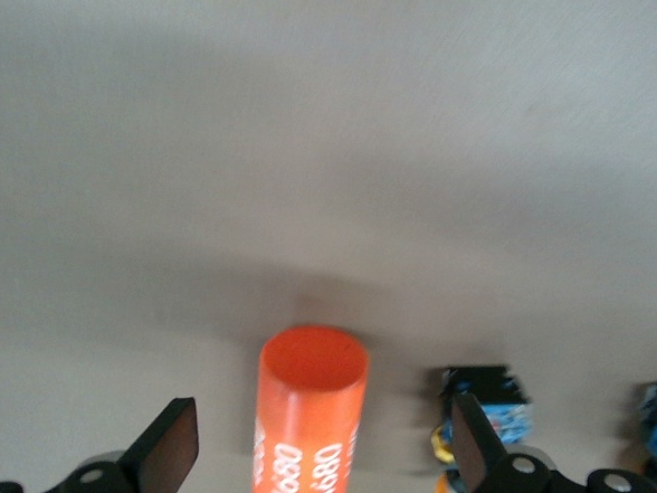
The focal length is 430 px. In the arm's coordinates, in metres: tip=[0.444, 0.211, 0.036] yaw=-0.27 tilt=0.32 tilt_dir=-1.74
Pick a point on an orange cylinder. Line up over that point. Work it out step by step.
Orange cylinder: pixel (312, 364)
Where the gripper would land: (327, 398)
Offset right in the picture ≈ -0.007 m
Offset up in the picture ≈ 0.005 m
Picture right, in the arm's axes = (cos(yaw), sin(yaw)) = (cos(-0.27), sin(-0.27)) = (0.964, -0.267)
Picture up, in the arm's axes = (-sin(yaw), cos(yaw)) = (0.267, 0.964)
Move = offset right · picture right + offset up · picture up = -0.007 · (0.964, -0.267) + 0.005 · (0.267, 0.964) = (-0.005, 0.007) m
New position = tip + move = (0.444, 0.211) + (-0.005, 0.007) = (0.439, 0.218) m
Length of the move = √((-0.005)² + 0.007²) = 0.009 m
Lined up before the move (within 0.02 m)? 0.009 < 0.02, so yes
